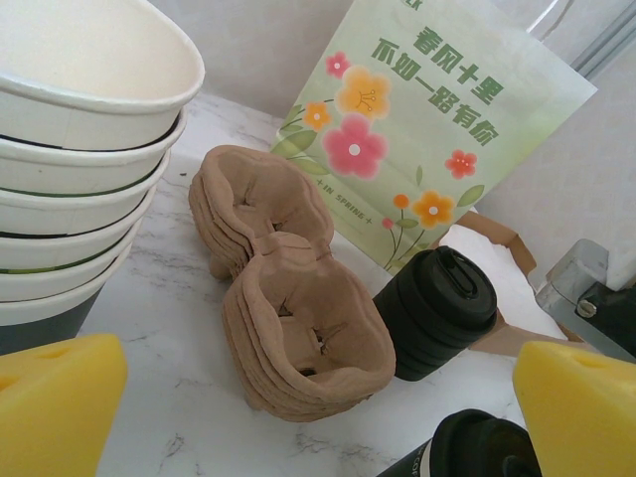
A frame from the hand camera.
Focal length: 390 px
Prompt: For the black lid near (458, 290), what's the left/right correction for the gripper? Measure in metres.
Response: 0.113 to the right

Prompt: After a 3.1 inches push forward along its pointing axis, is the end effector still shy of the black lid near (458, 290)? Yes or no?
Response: yes

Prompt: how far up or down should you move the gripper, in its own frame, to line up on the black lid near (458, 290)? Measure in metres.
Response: 0.125 down

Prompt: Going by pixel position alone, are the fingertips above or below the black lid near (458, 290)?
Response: below

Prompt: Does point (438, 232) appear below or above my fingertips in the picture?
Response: above

